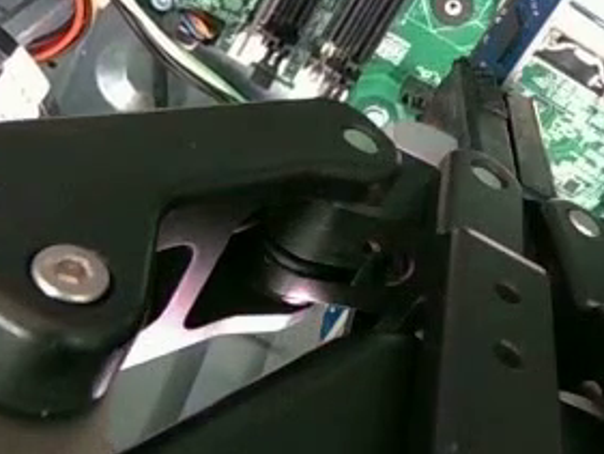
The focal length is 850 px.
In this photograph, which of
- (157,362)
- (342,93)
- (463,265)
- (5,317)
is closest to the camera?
(5,317)

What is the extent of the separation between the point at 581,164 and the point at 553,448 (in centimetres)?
20.2

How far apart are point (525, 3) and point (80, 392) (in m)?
0.19

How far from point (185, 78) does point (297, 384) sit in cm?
19.9

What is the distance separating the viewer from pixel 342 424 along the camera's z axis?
7.6cm

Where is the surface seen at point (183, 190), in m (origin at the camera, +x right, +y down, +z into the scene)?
(-0.012, -0.004, 0.092)

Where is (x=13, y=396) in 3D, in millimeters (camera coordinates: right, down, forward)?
(-24, 14, 75)

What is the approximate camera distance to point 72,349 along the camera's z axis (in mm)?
72

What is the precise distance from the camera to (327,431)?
0.07m

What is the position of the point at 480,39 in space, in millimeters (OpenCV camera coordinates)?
(52, -55, 243)

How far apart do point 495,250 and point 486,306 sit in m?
0.01

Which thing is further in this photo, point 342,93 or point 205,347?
point 205,347

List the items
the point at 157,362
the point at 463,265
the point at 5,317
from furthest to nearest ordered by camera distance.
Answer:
the point at 157,362, the point at 463,265, the point at 5,317

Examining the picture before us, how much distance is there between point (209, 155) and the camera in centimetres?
9.8

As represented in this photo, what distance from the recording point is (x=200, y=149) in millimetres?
99

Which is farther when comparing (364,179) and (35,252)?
(364,179)

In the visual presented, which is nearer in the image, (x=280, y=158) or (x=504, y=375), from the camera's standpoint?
(x=504, y=375)

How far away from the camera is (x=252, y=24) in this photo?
25.0 centimetres

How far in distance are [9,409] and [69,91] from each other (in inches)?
9.04

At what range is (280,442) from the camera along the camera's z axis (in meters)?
0.07

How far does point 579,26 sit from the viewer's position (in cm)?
23.1

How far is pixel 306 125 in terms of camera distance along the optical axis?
0.11m
